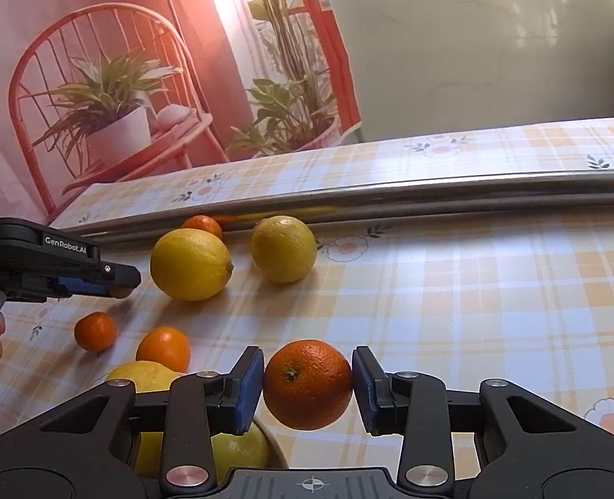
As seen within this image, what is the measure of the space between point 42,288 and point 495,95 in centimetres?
136.4

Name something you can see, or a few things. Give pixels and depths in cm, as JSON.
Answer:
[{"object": "orange", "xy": [308, 383], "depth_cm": 12.0}]

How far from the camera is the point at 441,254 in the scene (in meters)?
0.269

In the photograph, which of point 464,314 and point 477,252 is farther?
point 477,252

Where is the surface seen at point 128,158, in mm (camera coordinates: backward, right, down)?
(-771, -368, -189)

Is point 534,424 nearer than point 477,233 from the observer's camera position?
Yes

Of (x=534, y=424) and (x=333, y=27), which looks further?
(x=333, y=27)

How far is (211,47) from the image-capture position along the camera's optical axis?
83.3 cm

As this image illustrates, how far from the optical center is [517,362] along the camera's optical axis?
188 millimetres

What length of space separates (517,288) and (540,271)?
0.022m

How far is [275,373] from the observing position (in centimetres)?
12.5

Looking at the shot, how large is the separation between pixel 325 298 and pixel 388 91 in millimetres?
1178

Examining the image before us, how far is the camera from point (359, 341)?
23.4cm

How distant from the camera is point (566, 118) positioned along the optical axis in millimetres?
1161

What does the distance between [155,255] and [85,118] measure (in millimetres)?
579

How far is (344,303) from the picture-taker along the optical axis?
262 mm

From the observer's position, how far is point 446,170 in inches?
13.74

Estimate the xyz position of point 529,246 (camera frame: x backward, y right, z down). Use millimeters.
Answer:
(-248, 151, -3)
